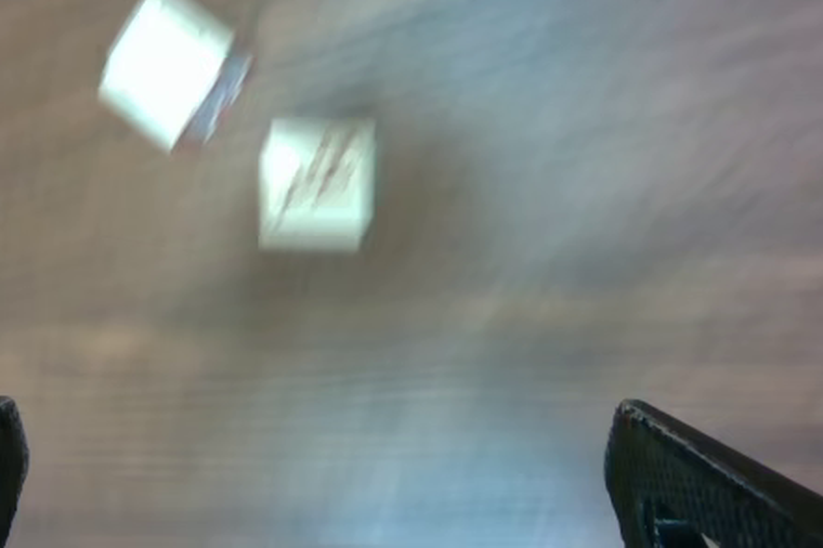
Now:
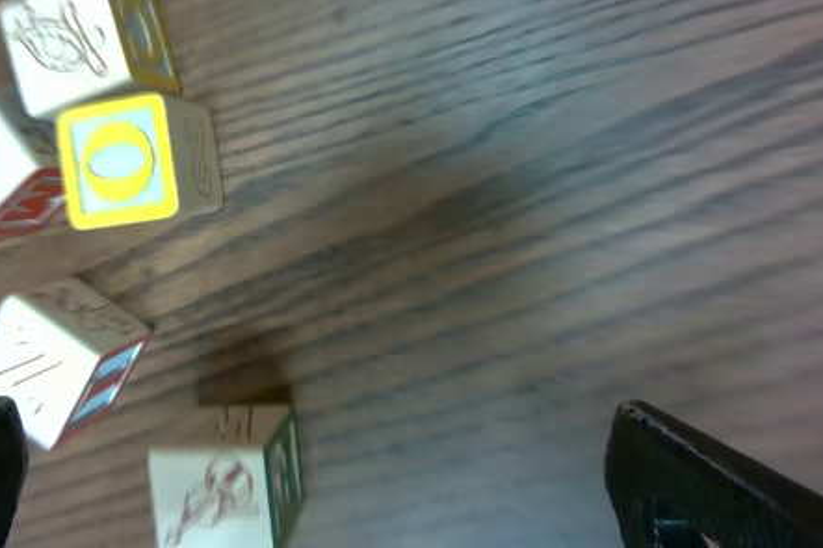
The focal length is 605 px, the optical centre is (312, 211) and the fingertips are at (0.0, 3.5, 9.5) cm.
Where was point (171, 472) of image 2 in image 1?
[287, 144]
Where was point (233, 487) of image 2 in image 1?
[340, 159]
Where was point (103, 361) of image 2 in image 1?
[226, 61]
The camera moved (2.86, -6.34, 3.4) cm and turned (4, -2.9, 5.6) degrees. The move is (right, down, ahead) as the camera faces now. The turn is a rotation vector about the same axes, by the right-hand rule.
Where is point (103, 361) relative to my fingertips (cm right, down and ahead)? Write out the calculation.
Match in image 1: (226, 61)
Lens distortion: small
Without the rotation = (226, 61) rotated by (-4, 2.9, -5.6) degrees = (246, 113)
Shift in y = 113 - 361 = -248 px
Pixels from centre = 113 - 211 = -98 px
Depth = (focal length · move down - pixels from centre · move ahead) / shift = (605 · (-6.34) - (-98) · 3.4) / (-248) = (-3835.7 - (-333.2)) / (-248) = -3502.5 / (-248) = 14.1 cm
Right of the camera = (x - centre x) · depth / focal length = (103 - 312) · 14.1 / 605 = -4.9 cm
Down from the camera = (y - centre y) · depth / focal length = (361 - 211) · 14.1 / 605 = 3.5 cm
From the fingertips = (right, down, depth) - fingertips = (-4.9, 3.5, 14.1) - (0.0, 3.5, 9.5) = (-4.9, 0.0, 4.6) cm
Is that point where the fingertips would close? no
